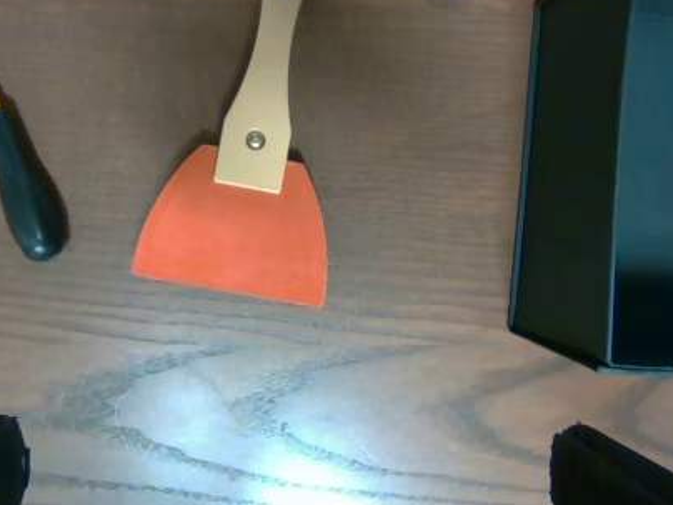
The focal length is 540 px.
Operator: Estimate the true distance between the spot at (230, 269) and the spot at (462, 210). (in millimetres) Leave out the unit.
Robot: 128
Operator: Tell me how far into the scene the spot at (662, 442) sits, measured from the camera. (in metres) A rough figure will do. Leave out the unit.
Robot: 0.33
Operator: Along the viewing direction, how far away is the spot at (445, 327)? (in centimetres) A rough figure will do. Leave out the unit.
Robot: 30
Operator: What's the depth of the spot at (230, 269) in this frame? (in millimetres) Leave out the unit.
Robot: 268
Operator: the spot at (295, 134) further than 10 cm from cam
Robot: Yes
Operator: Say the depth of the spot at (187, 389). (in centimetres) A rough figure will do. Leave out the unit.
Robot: 28
